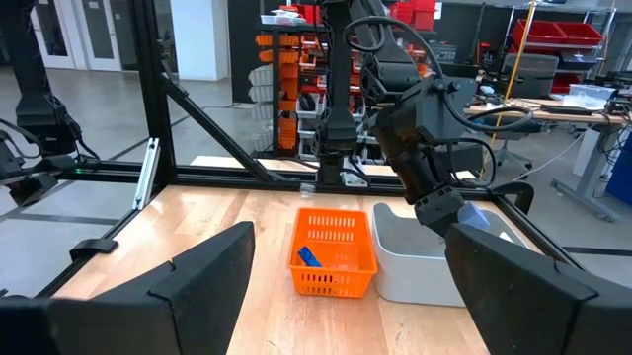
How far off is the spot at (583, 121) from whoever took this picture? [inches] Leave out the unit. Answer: 80.4
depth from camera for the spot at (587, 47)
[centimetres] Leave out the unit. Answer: 361.5
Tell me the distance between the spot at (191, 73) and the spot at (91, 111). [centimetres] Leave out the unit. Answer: 165.4
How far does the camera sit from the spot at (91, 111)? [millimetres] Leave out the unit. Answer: 3727
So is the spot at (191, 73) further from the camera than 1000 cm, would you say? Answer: no
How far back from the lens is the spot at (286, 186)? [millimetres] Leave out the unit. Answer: 695
